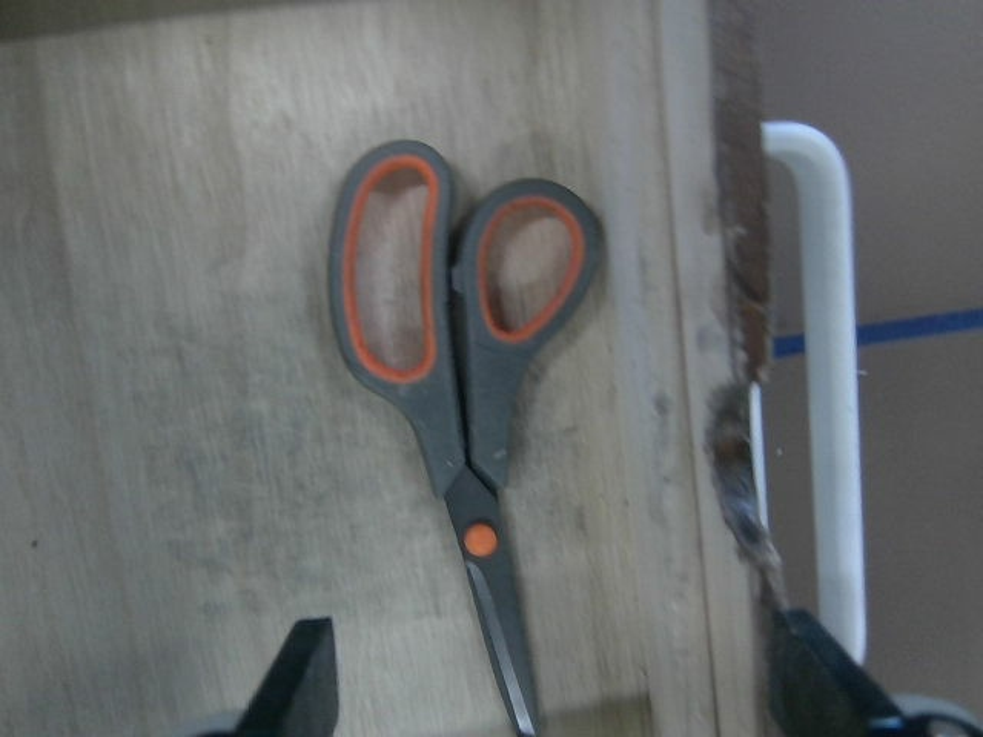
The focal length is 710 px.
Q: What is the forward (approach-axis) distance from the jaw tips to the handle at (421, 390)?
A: 2.1 inches.
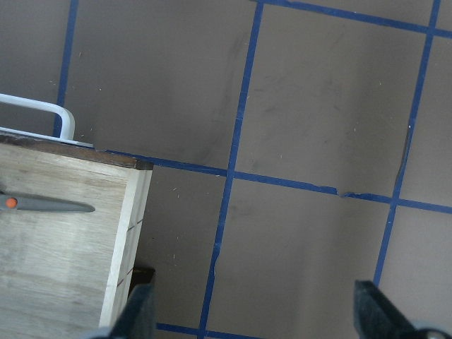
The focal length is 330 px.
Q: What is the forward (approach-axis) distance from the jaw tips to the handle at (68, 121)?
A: 6.0 inches.
